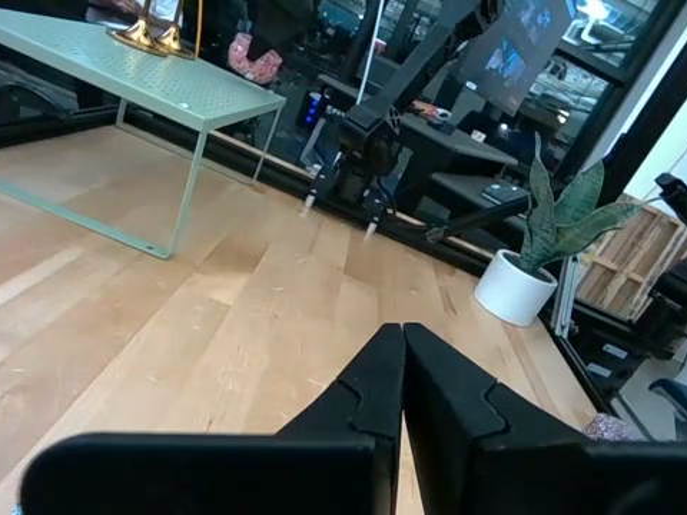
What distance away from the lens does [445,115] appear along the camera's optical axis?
1.29m

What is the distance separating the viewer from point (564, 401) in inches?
20.04

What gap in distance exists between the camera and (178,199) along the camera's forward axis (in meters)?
0.55

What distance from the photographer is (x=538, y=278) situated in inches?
26.06

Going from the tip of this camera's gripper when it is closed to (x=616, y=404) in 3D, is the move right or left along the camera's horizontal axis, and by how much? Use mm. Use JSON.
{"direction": "right", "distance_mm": 325}

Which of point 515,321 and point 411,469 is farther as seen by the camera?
point 515,321

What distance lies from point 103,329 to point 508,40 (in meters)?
1.16

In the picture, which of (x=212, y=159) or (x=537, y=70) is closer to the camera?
(x=212, y=159)

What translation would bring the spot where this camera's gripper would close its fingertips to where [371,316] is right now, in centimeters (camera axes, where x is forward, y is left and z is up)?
(38.8, -1.7, -4.4)

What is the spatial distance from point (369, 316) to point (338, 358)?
9.9 cm

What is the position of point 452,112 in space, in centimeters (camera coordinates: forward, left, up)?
(127.0, -30.2, 40.0)

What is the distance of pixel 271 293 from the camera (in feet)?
1.49

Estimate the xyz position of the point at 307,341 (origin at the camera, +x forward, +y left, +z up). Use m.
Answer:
(0.407, 0.032, -0.074)

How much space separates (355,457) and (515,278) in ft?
2.08

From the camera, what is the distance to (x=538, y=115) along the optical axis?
160.6 centimetres

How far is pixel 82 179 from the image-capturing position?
19.69 inches

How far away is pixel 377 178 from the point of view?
0.75m

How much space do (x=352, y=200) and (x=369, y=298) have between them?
252mm

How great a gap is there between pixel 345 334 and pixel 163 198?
270 mm

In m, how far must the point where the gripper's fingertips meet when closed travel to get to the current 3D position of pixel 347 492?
0.07

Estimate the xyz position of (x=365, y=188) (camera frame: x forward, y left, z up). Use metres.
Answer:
(0.738, -0.036, 0.110)

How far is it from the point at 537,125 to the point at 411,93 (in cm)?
111.8

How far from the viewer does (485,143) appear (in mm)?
1620

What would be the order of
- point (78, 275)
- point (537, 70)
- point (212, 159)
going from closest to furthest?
point (78, 275), point (212, 159), point (537, 70)

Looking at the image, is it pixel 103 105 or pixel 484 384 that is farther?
pixel 103 105

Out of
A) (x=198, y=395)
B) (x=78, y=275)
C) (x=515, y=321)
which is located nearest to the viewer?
(x=198, y=395)

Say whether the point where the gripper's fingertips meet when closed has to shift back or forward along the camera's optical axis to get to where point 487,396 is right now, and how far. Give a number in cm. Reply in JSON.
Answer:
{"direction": "back", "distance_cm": 4.1}
